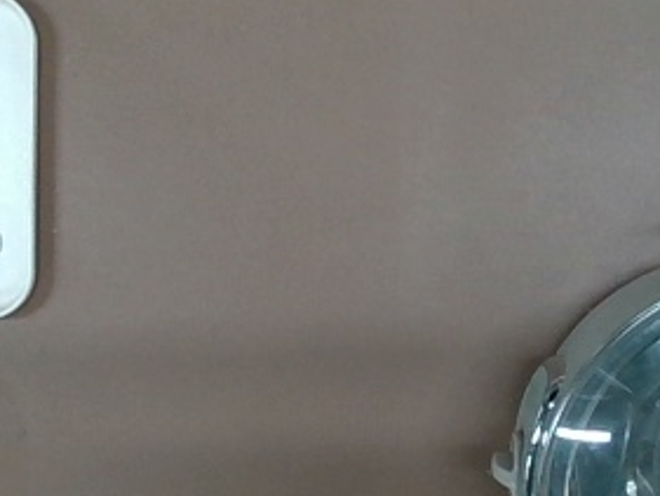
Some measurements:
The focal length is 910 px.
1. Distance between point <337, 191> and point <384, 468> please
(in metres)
Best guess: 0.185 metres.
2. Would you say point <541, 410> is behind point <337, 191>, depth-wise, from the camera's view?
Nope
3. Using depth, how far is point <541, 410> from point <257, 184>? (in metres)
About 0.249 metres.
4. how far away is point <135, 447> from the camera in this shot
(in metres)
Its depth is about 0.632 metres.
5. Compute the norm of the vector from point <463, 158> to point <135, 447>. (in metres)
Close to 0.297 metres.
